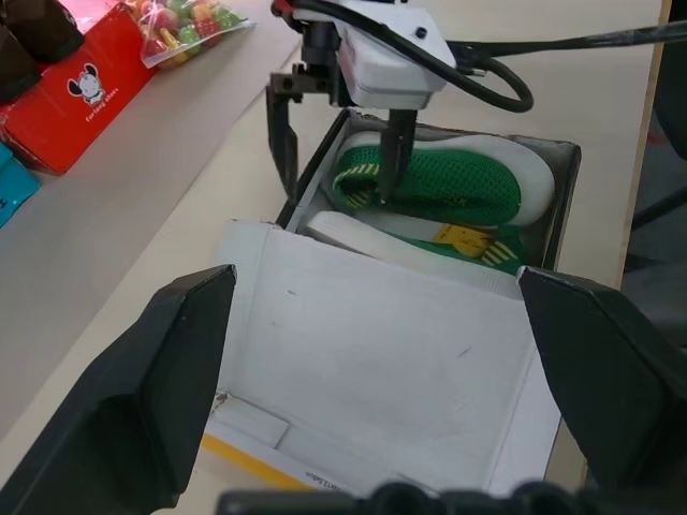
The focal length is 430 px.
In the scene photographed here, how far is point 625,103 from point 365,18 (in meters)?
0.297

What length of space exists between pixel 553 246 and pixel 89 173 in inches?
17.51

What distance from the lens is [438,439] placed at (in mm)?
247

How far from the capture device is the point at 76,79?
43.5 centimetres

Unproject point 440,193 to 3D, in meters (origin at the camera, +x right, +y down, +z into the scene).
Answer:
(0.069, -0.047, 0.300)

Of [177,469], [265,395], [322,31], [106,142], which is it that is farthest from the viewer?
[106,142]

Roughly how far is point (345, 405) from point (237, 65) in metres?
0.407

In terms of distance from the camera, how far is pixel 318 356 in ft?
0.898

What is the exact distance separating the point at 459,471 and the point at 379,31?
23.0 centimetres

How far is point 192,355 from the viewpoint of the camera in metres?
0.075

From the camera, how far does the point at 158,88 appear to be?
49.8cm

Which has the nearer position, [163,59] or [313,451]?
[313,451]

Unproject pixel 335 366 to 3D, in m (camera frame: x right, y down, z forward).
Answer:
(-0.004, 0.068, 0.271)

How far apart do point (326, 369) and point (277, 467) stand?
0.213ft

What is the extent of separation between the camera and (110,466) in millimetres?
60

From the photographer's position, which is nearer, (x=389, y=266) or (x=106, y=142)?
(x=389, y=266)

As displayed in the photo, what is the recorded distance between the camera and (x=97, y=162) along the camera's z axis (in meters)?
0.449

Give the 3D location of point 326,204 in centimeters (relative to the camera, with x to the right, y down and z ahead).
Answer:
(-1.2, -4.4, 33.5)

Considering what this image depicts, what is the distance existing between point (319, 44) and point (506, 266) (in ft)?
0.609

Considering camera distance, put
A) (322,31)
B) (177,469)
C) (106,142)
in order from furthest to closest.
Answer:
1. (106,142)
2. (322,31)
3. (177,469)

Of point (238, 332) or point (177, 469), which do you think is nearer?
point (177, 469)

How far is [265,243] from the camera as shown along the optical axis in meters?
0.288

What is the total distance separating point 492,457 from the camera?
0.776ft
